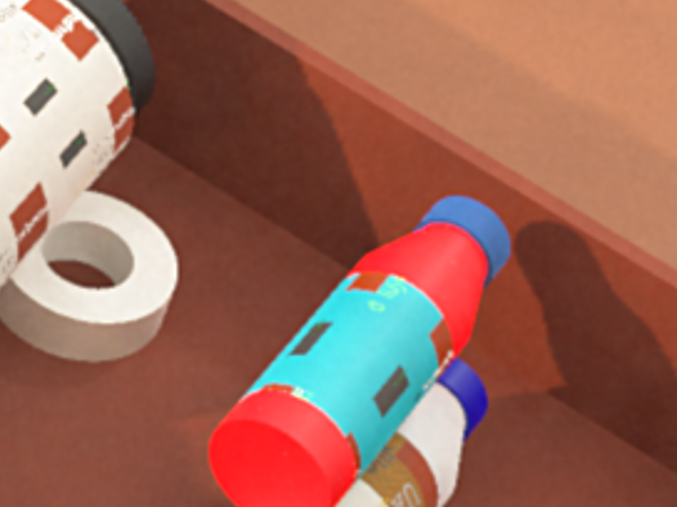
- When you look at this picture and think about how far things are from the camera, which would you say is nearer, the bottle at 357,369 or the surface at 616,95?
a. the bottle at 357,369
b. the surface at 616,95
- a
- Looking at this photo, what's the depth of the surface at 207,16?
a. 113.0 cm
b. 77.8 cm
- a
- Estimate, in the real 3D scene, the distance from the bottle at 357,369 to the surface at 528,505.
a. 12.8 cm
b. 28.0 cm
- a
